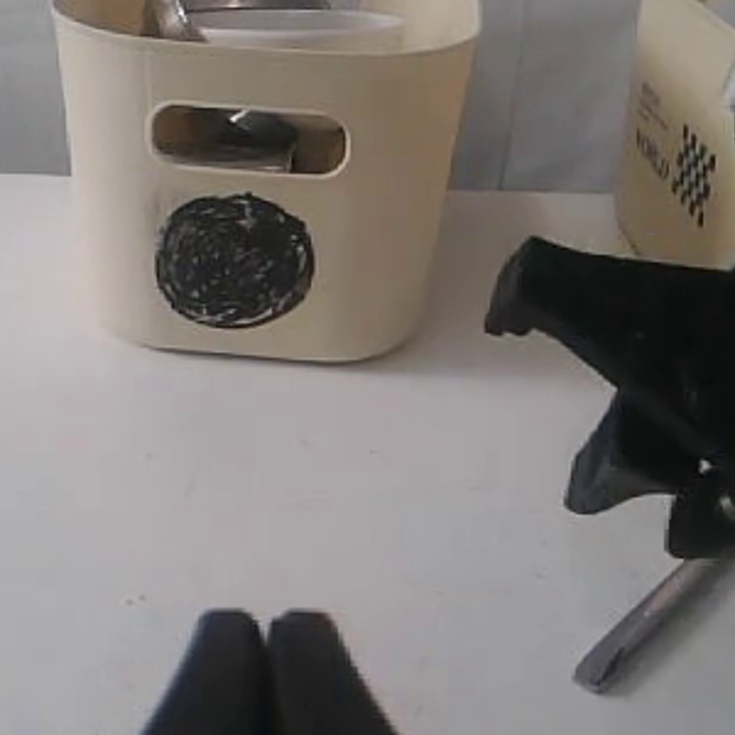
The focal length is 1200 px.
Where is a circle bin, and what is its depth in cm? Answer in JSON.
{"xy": [305, 260], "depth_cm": 54.9}
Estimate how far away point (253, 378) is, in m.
0.568
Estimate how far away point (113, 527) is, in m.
0.467
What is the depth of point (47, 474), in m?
0.498
